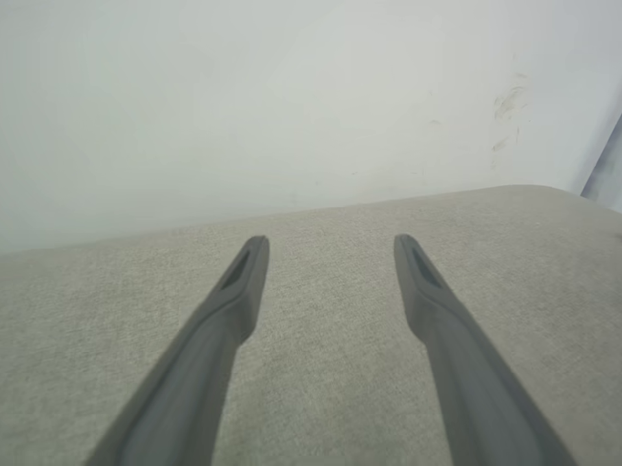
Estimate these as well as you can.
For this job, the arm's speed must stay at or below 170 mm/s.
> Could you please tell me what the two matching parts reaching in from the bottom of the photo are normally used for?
They are normally used for gripping and holding objects.
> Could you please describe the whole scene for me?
A plain grey, speckled surface fills the lower part of the view, with nothing resting on it. Behind it is a pale wall with some scuff marks towards the right. Two grey gripper fingers reach in from the bottom edge.
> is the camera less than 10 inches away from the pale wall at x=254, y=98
no
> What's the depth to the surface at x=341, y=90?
18.8 inches
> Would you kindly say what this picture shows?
It shows two grey gripper fingers in front of an empty, speckled grey surface with a pale wall behind it.
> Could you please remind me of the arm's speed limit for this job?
The arm's speed limit is 170 mm/s.
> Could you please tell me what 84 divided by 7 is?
It is 12.
